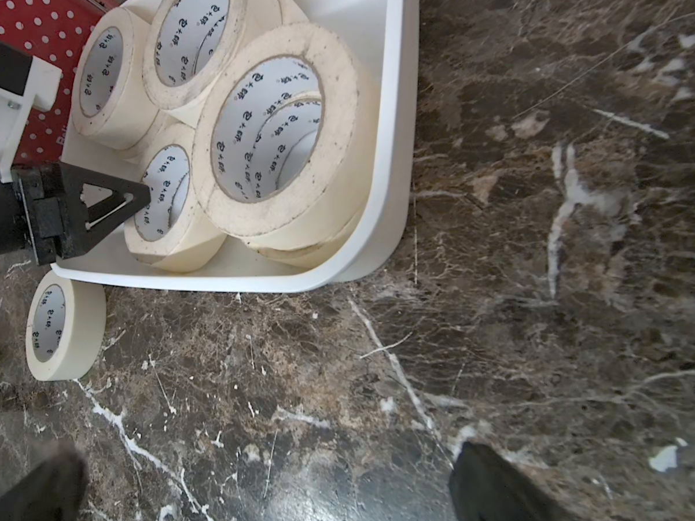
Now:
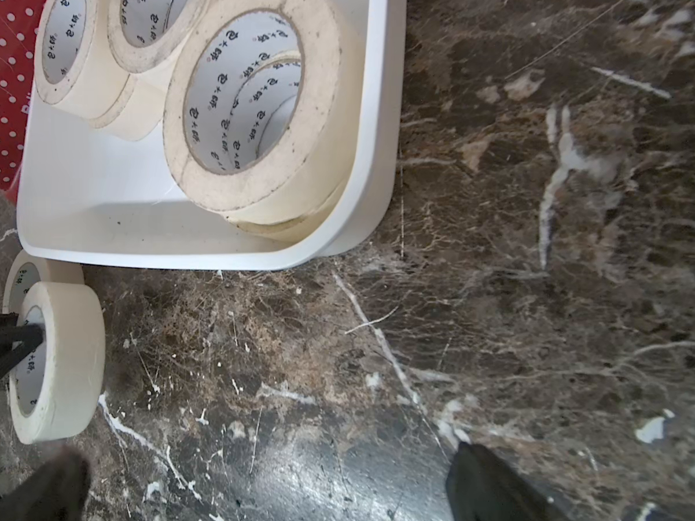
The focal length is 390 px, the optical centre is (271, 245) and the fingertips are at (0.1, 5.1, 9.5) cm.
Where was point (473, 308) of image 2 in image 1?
[486, 335]
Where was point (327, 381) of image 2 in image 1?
[342, 405]
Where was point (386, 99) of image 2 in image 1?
[400, 135]
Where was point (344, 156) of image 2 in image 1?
[361, 187]
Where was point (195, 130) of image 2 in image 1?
[221, 162]
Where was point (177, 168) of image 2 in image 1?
[204, 196]
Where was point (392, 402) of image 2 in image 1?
[406, 427]
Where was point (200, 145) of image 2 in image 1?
[226, 175]
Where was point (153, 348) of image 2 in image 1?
[170, 370]
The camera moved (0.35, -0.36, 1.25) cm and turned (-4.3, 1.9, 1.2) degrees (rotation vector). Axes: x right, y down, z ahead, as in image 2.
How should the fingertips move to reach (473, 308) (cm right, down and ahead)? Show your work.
Same point in image 1: (486, 335)
Lens distortion: small
Without the rotation = (486, 335) rotated by (4.3, -1.9, -1.2) degrees = (468, 299)
Parallax in y = 299 − 308 = -9 px, too small to triangulate
Depth by eye ≈ 19.3 cm
Right of the camera ≈ 10.0 cm
Down from the camera ≈ 2.9 cm
Offset = (right, down, depth) − fingertips = (10.0, 2.9, 19.3) − (0.1, 5.1, 9.5) = (9.9, -2.2, 9.8) cm
If I closed now, would that point be between the fingertips? no
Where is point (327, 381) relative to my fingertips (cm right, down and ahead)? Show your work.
Same point in image 1: (342, 405)
Lens distortion: small, but non-square pixels can throw off triangulation
Depth by eye ≈ 23.6 cm
Right of the camera ≈ 3.4 cm
Down from the camera ≈ 7.7 cm
Offset = (right, down, depth) − fingertips = (3.4, 7.7, 23.6) − (0.1, 5.1, 9.5) = (3.3, 2.6, 14.1) cm
If I closed now, would that point be between the fingertips? no
